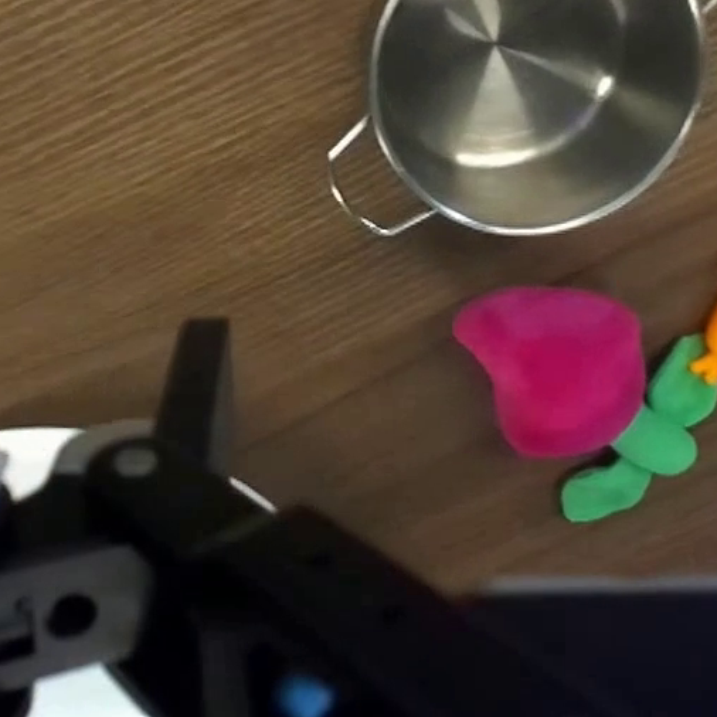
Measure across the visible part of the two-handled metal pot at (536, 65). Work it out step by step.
True size ~ 10.7 cm
Edge pixels: (384, 5), (691, 119)
Apparent size = sqrt((691 - 384)**2 + (119 - 5)**2) = 327 px
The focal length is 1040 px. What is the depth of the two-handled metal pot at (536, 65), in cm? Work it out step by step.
Depth = focal length * true size / apparent size = 1040 * 10.7 / 327 = 34.0 cm
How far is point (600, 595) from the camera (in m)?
0.096
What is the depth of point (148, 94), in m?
0.368
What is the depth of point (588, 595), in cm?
9.6
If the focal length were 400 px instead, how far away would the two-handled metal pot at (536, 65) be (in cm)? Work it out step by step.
Depth = focal length * true size / apparent size = 400 * 10.7 / 327 = 13.1 cm
